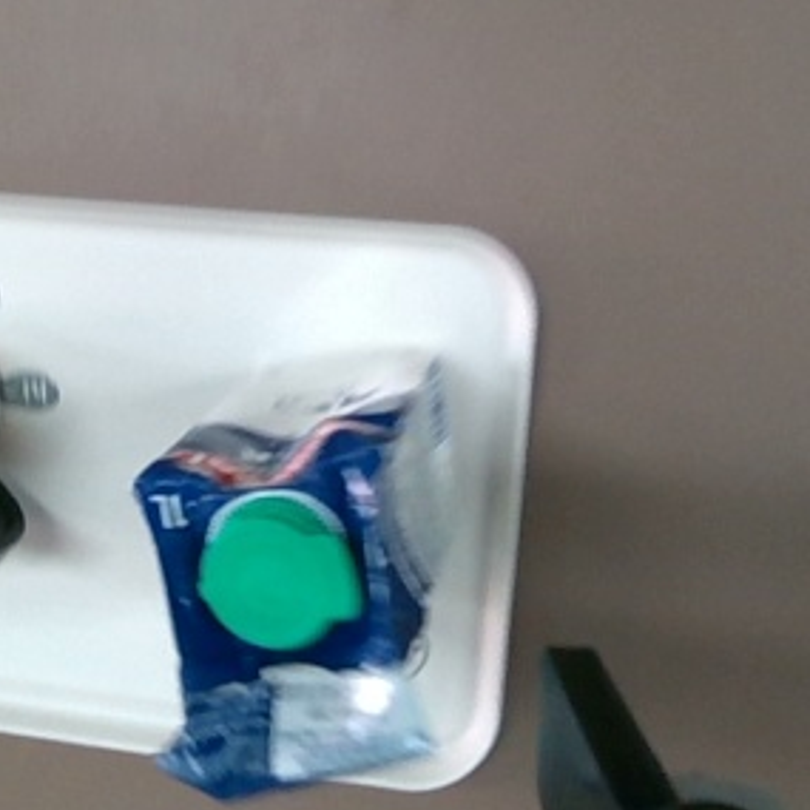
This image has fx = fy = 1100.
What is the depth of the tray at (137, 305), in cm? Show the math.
True span ≈ 22.2 cm
Opposite edges: (127, 749), (167, 207)
Span in pixels = √((167 - 127)² + (749 - 207)²) = 543 px
Depth = focal length × true span / span in pixels = 1100 × 22.2 / 543 = 45.0 cm
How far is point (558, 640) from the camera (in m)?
0.43
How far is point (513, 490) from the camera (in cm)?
41.4
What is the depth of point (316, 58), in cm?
42.7
